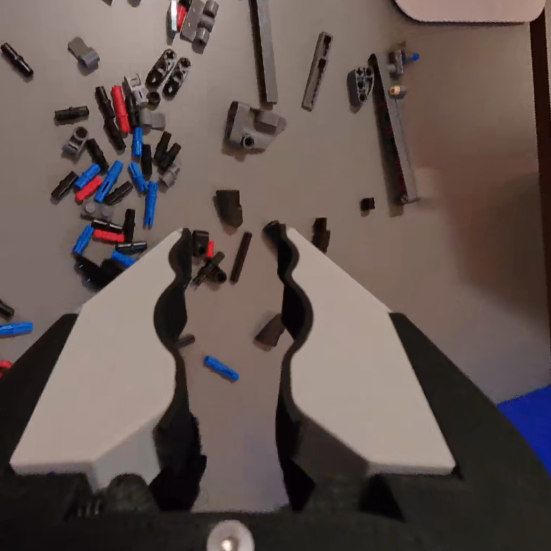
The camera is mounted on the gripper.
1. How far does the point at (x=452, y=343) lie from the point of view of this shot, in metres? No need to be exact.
0.33 m
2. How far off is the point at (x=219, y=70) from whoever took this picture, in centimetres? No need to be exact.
23 cm
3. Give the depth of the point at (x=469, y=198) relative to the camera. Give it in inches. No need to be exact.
13 in
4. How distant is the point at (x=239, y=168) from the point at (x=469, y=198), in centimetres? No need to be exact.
19 cm
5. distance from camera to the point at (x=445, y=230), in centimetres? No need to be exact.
32 cm
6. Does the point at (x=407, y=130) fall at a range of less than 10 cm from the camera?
No
